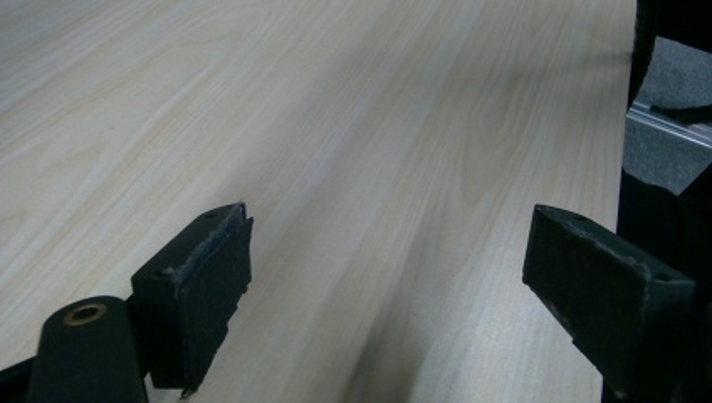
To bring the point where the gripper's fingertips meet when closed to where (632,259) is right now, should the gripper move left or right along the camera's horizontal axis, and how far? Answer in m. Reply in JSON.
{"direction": "right", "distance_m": 0.041}

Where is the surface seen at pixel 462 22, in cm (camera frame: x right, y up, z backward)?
(7.3, 12.1, -24.5)

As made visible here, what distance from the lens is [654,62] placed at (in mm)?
1226

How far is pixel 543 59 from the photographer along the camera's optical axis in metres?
0.23

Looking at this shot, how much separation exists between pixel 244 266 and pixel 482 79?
0.610 feet

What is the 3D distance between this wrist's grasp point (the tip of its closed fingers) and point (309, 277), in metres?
0.05

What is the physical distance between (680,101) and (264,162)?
1.47 meters

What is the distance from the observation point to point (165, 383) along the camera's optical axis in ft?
0.22

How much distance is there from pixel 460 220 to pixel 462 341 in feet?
0.17

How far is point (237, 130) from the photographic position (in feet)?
0.59

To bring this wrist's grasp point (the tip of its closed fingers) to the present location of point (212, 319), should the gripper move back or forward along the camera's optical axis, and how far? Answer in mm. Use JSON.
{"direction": "back", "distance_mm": 38}

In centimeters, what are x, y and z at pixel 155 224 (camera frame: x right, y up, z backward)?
(-8.3, -1.0, -15.1)

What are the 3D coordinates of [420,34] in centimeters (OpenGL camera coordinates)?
(4.3, 10.8, -23.4)

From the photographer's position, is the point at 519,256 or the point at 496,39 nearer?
the point at 519,256

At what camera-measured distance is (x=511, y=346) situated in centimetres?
13.9

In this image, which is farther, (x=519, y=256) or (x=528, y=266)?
(x=519, y=256)

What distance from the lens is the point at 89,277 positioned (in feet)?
0.45

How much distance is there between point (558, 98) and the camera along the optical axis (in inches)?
8.46

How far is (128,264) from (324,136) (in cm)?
10.2

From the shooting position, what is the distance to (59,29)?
20.7 cm

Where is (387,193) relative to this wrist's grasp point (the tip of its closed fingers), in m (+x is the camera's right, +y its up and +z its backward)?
(0.005, 0.010, -0.057)

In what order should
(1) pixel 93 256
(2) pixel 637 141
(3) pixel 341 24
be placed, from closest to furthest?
(1) pixel 93 256 → (3) pixel 341 24 → (2) pixel 637 141

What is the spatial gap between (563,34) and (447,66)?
0.320 ft

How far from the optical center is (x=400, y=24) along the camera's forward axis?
0.782ft

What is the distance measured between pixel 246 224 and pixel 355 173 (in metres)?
0.09

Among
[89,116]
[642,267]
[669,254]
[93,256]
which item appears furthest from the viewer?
[669,254]
